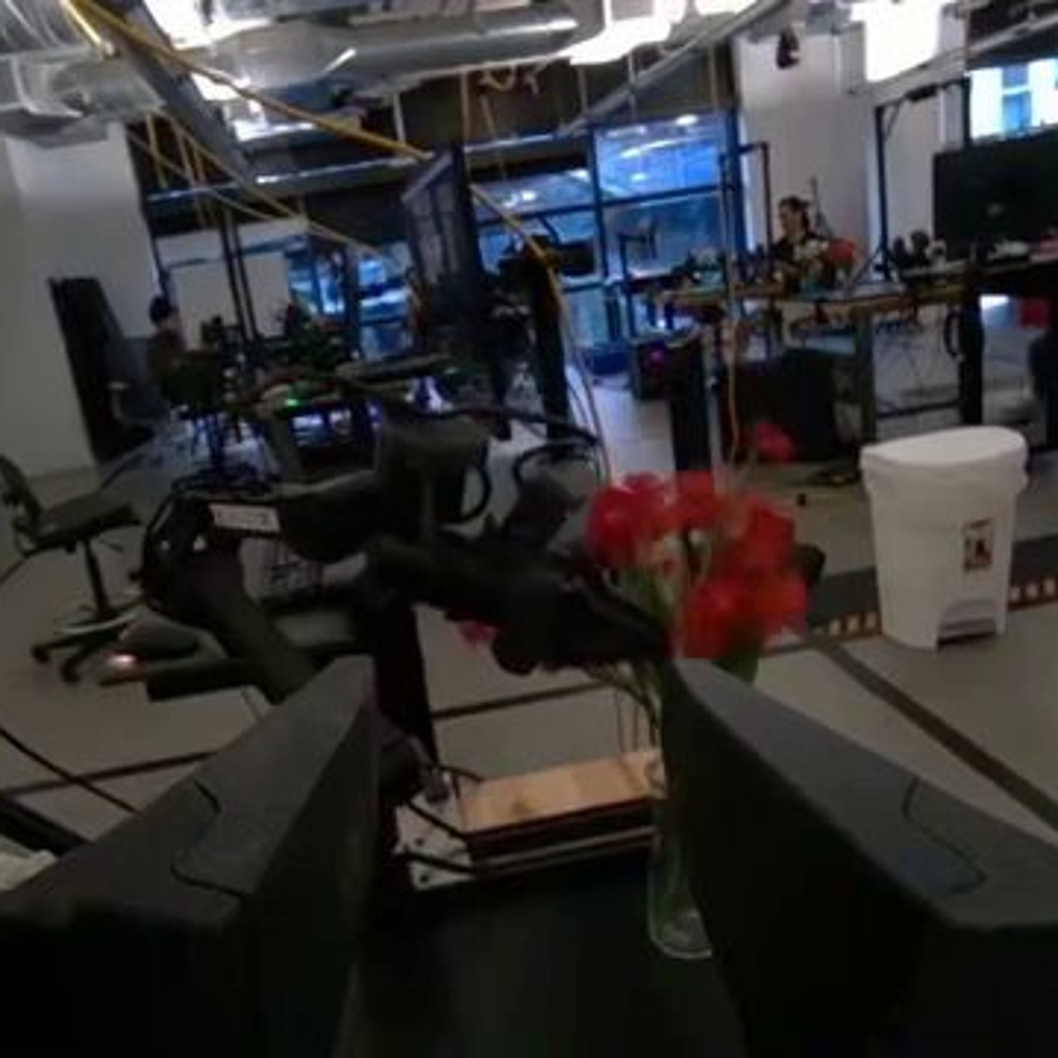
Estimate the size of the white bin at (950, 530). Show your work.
True span ≈ 65.7 cm
Edges: (941, 429), (965, 636)
Apparent span = √((965 - 941)² + (636 - 429)²) = 208 px
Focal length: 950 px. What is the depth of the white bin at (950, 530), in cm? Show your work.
Depth = focal length × true span / apparent span = 950 × 65.7 / 208 = 300.1 cm
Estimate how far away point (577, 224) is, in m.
5.918
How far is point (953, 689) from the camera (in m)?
2.717
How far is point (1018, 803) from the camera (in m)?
2.184
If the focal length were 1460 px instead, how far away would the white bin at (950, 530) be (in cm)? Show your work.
Depth = focal length × true span / apparent span = 1460 × 65.7 / 208 = 461.2 cm
